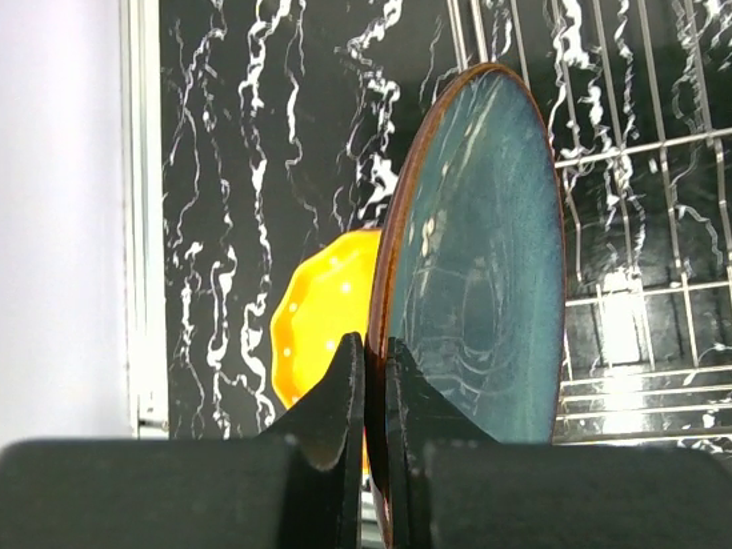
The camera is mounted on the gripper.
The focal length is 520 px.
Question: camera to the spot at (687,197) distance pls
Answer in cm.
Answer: The spot at (687,197) sits about 39.1 cm away.

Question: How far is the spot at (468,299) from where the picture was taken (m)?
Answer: 0.197 m, roughly.

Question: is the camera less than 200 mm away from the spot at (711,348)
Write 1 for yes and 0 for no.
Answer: 0

